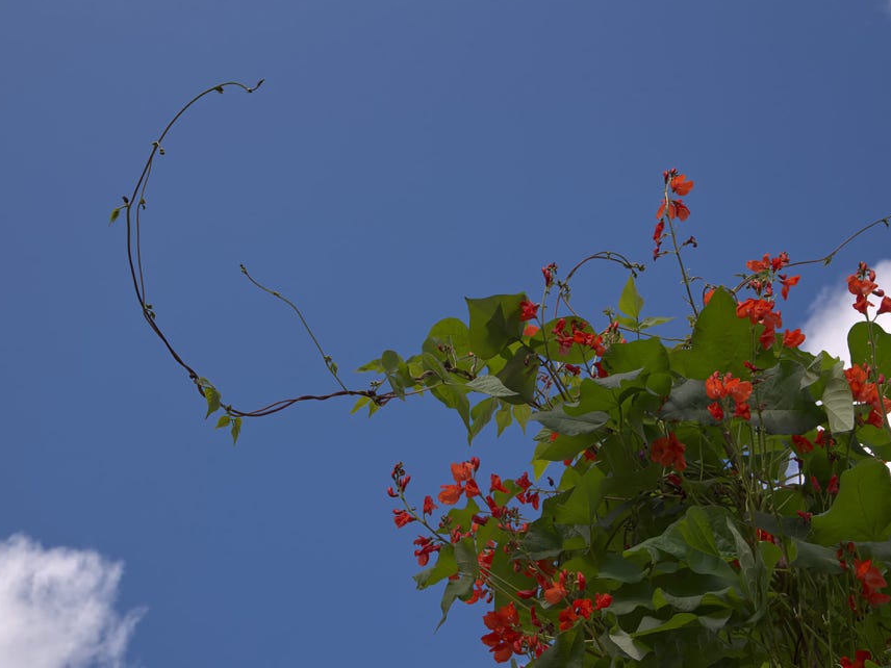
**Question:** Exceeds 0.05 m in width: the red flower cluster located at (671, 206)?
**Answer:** nope

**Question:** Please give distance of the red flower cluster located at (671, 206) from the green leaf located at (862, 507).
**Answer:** roughly 0.36 m

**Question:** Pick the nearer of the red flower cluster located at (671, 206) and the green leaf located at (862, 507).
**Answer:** Closer: the green leaf

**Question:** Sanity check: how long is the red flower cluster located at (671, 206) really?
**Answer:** I'd guess 0.09 m.

